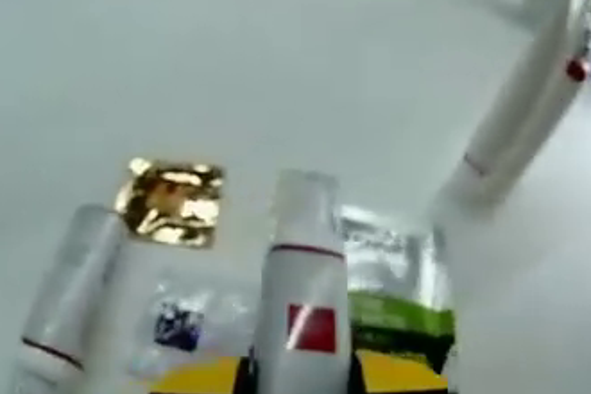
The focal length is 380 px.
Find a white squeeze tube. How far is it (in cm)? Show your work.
Pixel: (305, 314)
Edges: (256, 337), (350, 337)
Apparent size = 350 - 256 = 94 px
Physical size ≈ 2.8 cm
Depth = focal length · physical size / apparent size = 380 · 2.8 / 94 = 11.3 cm
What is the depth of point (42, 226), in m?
0.198
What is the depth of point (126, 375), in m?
0.156
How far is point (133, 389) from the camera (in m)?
0.153
